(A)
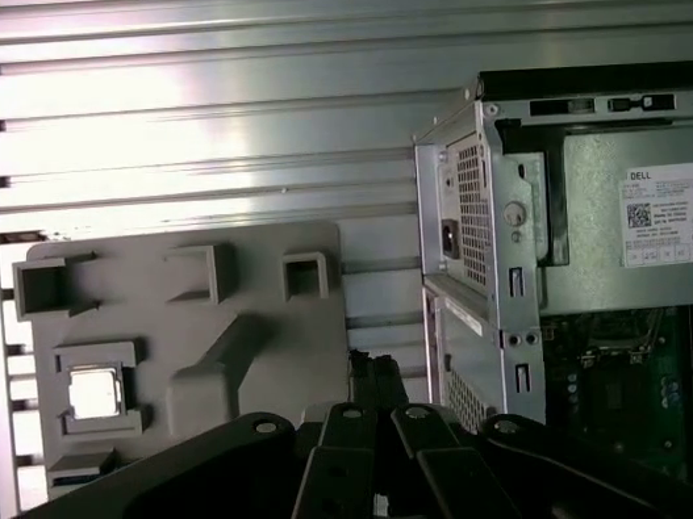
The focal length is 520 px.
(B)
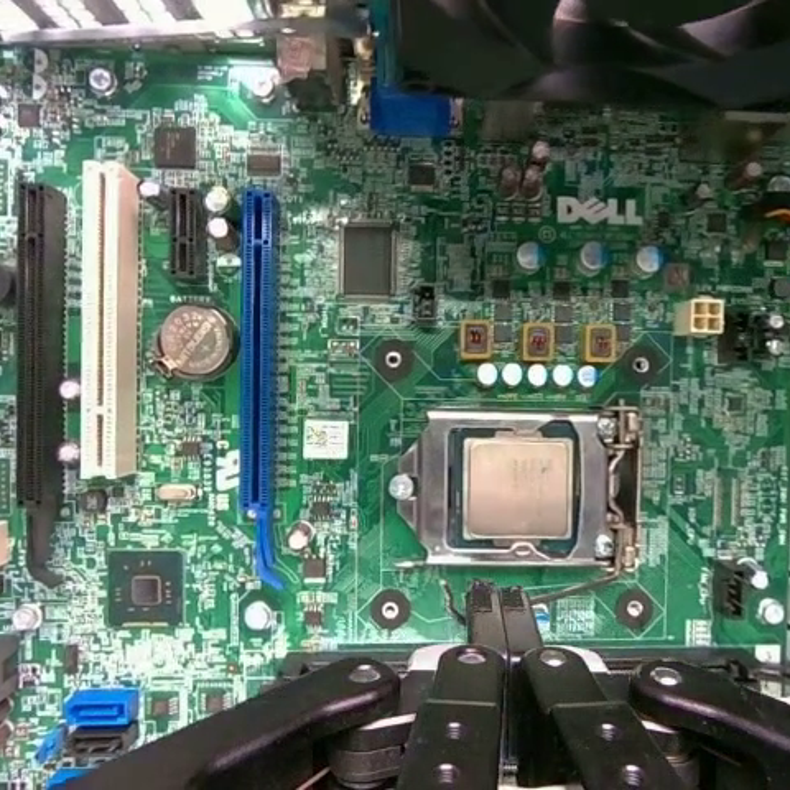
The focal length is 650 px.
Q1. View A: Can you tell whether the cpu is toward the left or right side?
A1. left

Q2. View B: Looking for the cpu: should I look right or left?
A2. right

